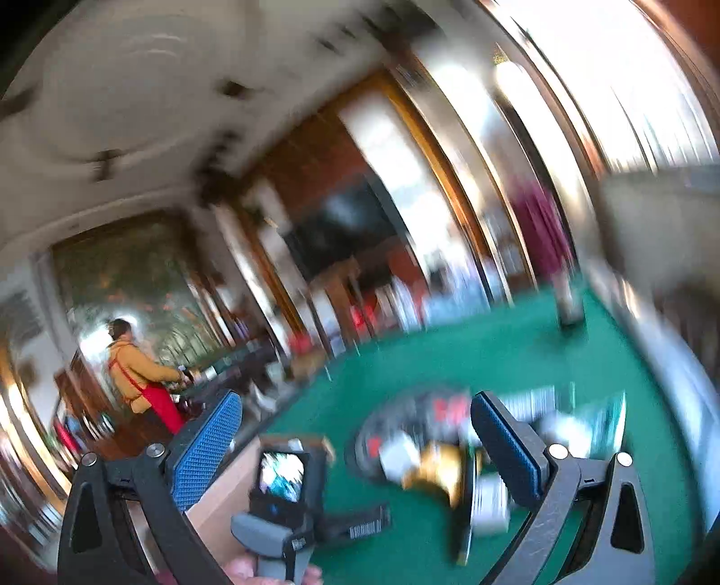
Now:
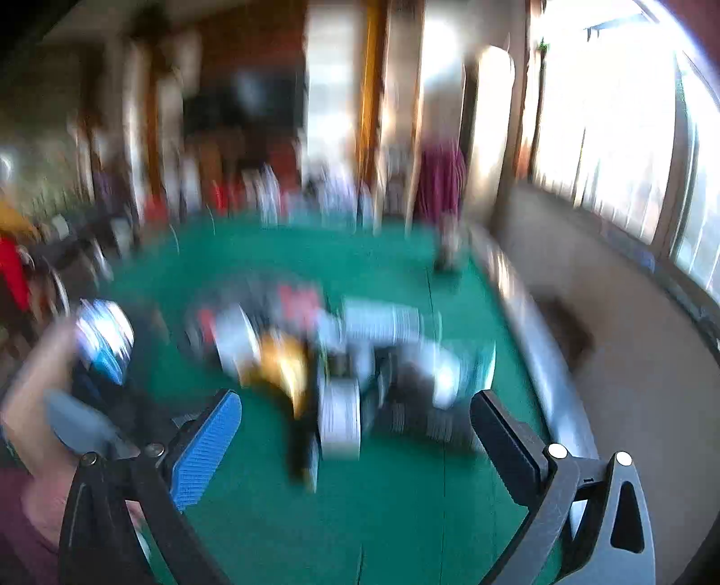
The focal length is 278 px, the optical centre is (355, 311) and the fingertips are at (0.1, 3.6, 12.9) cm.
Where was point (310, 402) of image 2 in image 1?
[463, 491]
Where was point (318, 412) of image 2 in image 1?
[470, 499]
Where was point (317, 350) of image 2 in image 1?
[467, 445]
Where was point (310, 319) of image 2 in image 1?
[459, 422]
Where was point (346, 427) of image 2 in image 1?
[492, 506]
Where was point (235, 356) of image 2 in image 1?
[399, 468]
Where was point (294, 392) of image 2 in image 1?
[449, 485]
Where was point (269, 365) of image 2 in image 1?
[426, 466]
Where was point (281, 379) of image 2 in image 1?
[437, 476]
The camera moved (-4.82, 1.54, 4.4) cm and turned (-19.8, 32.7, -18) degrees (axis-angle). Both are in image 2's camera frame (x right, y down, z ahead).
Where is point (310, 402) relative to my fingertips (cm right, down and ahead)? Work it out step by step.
Same point in image 1: (463, 491)
Lens distortion: too large to triangulate
Depth by eye ~ 25.9 cm
Right of the camera ~ -4.4 cm
Down from the camera ~ 8.8 cm
Offset = (right, down, depth) - fingertips = (-4.4, 8.8, 25.9) - (0.1, 3.6, 12.9) = (-4.5, 5.2, 13.0) cm
Is that point where the fingertips would close? no
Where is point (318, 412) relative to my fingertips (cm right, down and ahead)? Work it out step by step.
Same point in image 1: (470, 499)
Lens distortion: too large to triangulate
Depth by eye ~ 23.9 cm
Right of the camera ~ -3.4 cm
Down from the camera ~ 9.1 cm
Offset = (right, down, depth) - fingertips = (-3.4, 9.1, 23.9) - (0.1, 3.6, 12.9) = (-3.5, 5.5, 11.0) cm
Is that point where the fingertips would close? no
